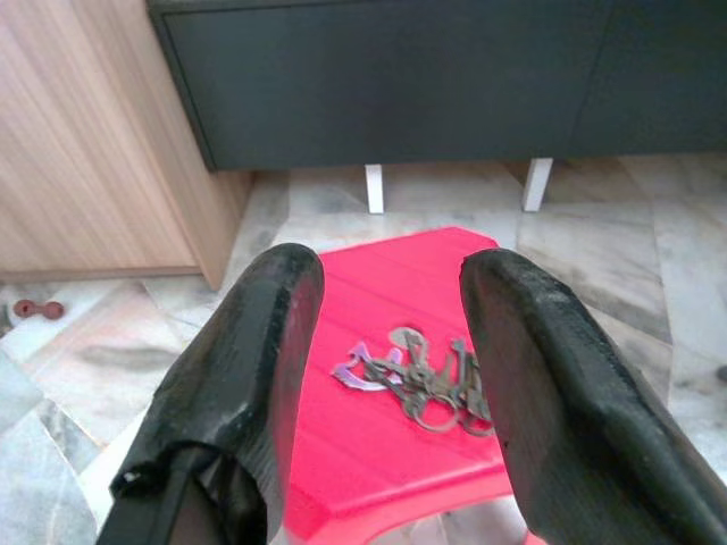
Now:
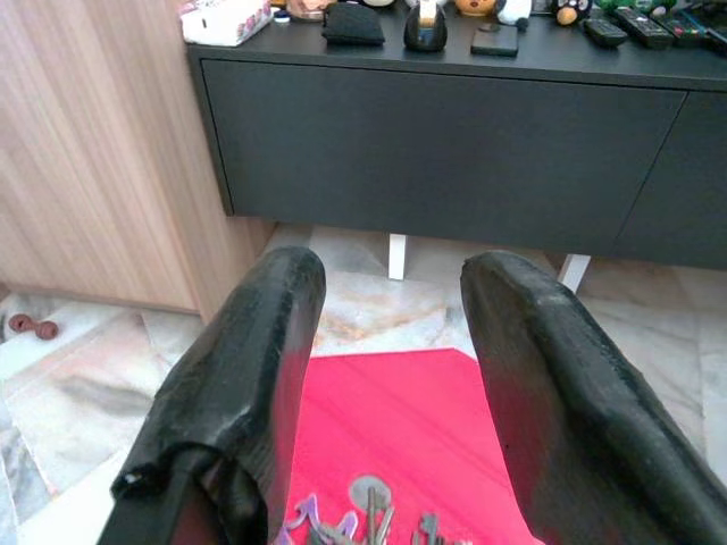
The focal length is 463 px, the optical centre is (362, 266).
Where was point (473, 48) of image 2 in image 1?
out of view
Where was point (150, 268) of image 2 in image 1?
[147, 231]
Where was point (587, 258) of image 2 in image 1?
[550, 161]
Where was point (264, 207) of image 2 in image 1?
[244, 158]
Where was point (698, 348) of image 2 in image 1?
[653, 230]
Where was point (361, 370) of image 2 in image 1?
[377, 254]
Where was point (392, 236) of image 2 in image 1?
[368, 171]
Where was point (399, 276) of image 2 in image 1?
[379, 210]
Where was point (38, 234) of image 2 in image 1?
[29, 215]
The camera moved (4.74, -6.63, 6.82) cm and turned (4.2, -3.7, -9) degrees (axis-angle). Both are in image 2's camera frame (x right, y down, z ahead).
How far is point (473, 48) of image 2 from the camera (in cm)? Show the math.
In image 1: out of view, so can't triangulate
Estimated depth ≈ 71.9 cm
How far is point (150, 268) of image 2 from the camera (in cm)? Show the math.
In image 1: (147, 231)
Lens distortion: small
With the camera's turn undone = (147, 231) rotated by (-4.2, 3.7, 9) degrees = (188, 236)
Parallax in x = 188 - 150 = 38 px
Pixels from centre = 188 - 362 = -174 px
Depth = (focal length · move right - pixels from centre · move ahead) / parallax = (463 · 4.74 - (-174) · 6.82) / 38 = (2194.62 - (-1186.68)) / 38 = 3381.3 / 38 = 89.0 cm
